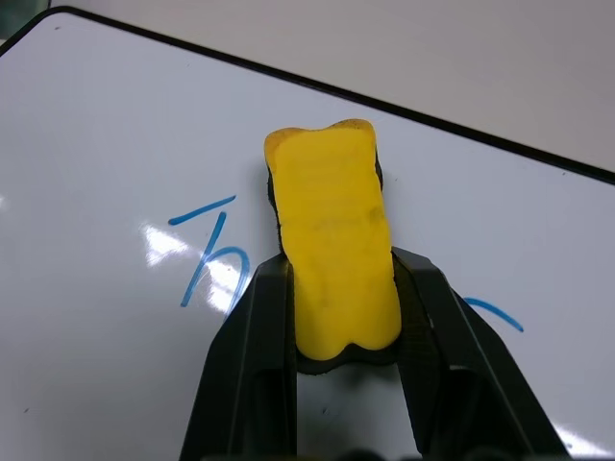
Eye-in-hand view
<question>Which object has the greater depth, the drawings or the eraser?</question>
<answer>the drawings</answer>
<question>real length of the eraser?</question>
<answer>64 mm</answer>
<question>To pick up the eraser, how wide is it across?</question>
<answer>27 mm</answer>
<question>Could you estimate how far the short blue stroke is from the camera?</question>
<answer>106 mm</answer>
